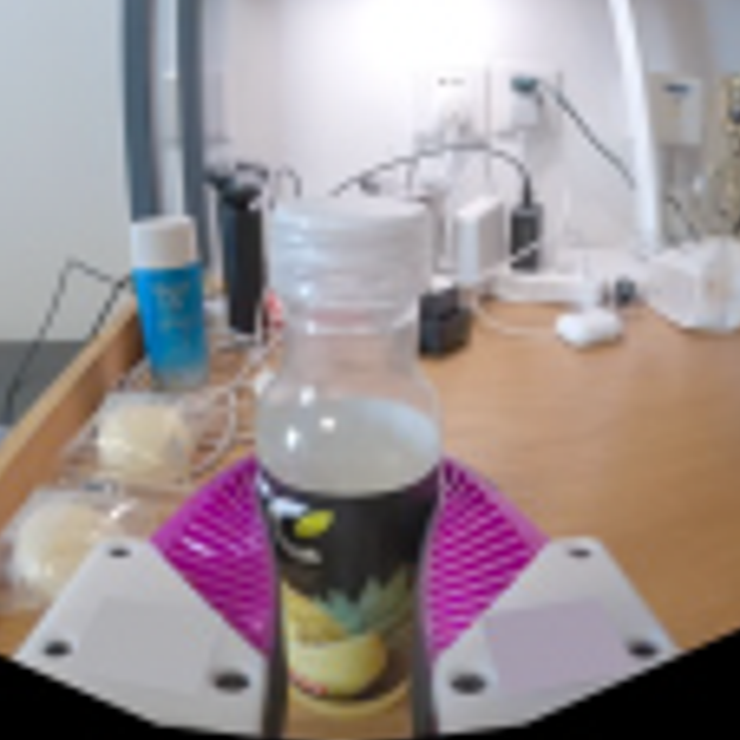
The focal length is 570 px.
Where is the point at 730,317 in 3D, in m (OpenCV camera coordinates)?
(0.353, -0.029, 0.480)

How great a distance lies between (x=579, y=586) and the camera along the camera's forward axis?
0.092 meters

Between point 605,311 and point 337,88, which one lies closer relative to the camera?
point 605,311

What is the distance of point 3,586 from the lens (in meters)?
0.198

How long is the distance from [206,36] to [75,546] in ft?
1.843

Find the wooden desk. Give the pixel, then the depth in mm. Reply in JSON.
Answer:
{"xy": [658, 468], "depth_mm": 320}

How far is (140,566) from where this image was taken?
95 millimetres

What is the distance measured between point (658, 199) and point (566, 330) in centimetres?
24.5

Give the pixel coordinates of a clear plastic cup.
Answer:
(350, 271)

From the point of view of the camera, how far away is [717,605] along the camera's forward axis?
212 millimetres

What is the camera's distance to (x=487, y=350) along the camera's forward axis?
491 millimetres

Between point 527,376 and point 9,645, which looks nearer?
point 9,645

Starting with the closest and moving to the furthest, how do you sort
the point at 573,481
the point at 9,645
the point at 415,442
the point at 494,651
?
the point at 494,651, the point at 415,442, the point at 9,645, the point at 573,481

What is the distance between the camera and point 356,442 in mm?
112

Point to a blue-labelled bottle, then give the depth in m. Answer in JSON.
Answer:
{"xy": [166, 297], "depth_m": 0.381}

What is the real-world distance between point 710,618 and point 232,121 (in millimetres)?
638

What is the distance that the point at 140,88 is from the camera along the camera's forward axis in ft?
1.261

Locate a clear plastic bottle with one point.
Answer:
[350, 494]

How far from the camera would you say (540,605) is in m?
0.088

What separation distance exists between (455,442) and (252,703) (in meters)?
0.309

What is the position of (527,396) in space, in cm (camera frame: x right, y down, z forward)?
(11.6, 2.3, 41.6)
